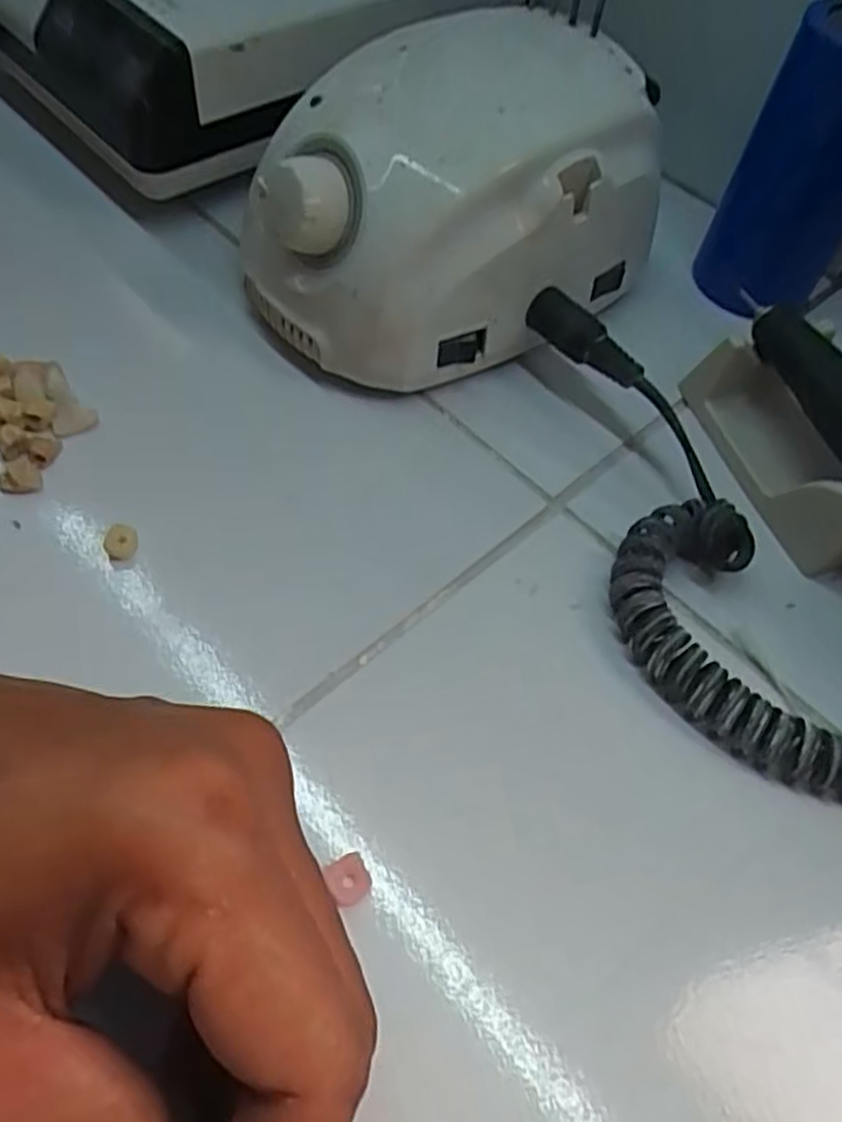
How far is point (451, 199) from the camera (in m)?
0.241
